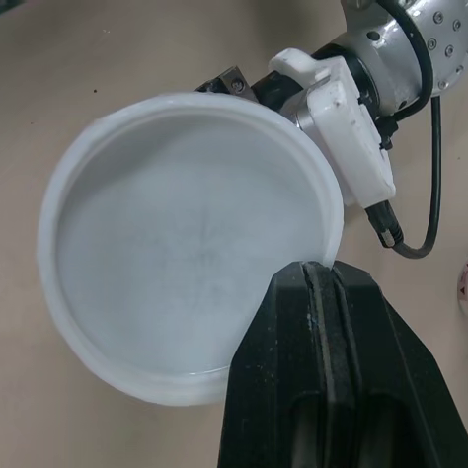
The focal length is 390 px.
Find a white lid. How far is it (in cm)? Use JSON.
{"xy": [186, 196], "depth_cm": 10.2}
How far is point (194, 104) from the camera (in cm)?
8.5
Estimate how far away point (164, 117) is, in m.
0.086
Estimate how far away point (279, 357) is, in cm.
6.2
